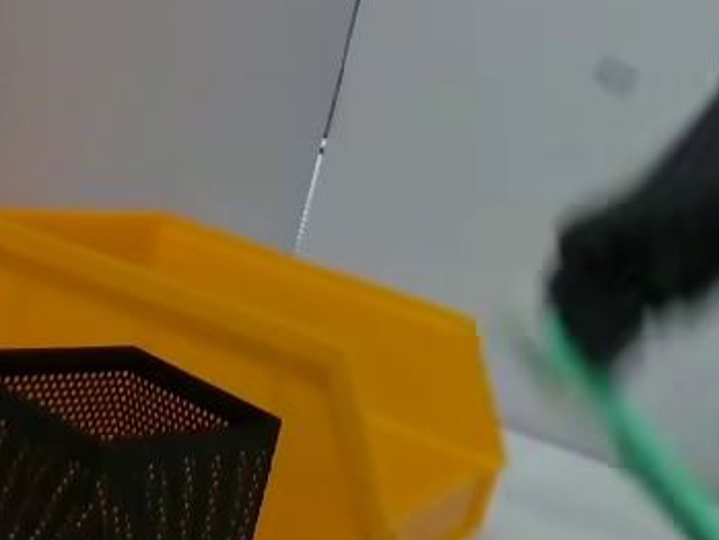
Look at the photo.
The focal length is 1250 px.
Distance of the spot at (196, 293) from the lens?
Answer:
48.4cm
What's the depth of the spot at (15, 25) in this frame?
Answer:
61.5cm
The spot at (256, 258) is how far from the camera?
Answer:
61.9cm
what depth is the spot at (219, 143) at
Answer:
80.2cm
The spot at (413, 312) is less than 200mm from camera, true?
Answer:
No
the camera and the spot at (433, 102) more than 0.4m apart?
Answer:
Yes
